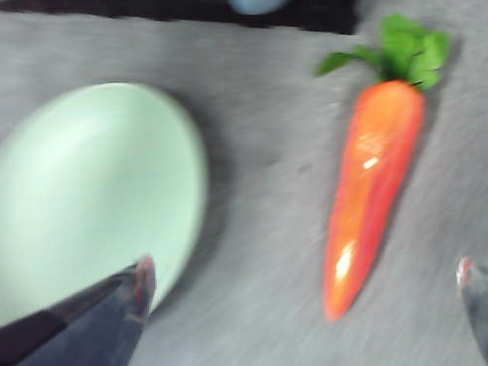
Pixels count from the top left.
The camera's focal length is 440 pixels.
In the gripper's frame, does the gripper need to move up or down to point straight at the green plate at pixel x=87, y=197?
down
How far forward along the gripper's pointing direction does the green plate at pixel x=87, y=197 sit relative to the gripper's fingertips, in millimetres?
204 millimetres
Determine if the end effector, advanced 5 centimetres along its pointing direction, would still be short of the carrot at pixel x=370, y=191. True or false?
true
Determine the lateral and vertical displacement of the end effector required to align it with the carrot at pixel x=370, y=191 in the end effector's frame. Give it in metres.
0.034 metres to the right, 0.021 metres down
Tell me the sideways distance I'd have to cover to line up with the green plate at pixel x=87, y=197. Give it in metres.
0.172 metres to the left
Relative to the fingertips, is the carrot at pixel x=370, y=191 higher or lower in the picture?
higher
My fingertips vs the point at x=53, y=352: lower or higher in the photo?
higher
